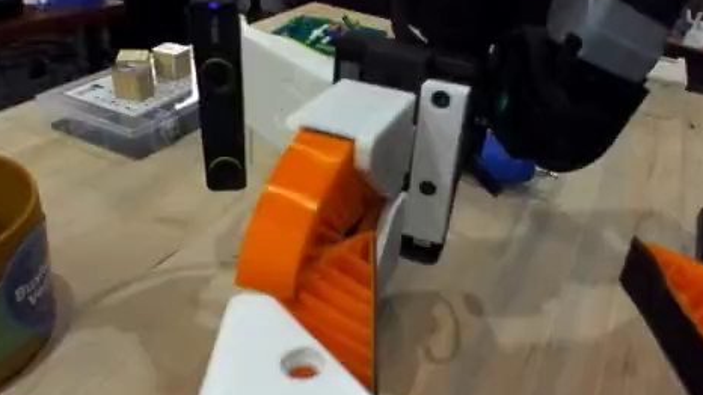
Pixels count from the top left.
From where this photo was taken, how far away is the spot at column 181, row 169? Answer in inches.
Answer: The camera is 20.5 inches from the spot at column 181, row 169.
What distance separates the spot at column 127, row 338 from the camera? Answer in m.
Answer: Somewhere near 0.350 meters.
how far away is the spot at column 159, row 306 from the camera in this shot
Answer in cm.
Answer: Depth: 37.6 centimeters.
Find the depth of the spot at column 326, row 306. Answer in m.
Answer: Close to 0.112 meters.
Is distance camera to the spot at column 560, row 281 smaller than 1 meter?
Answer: yes
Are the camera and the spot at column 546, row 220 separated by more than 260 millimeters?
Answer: yes
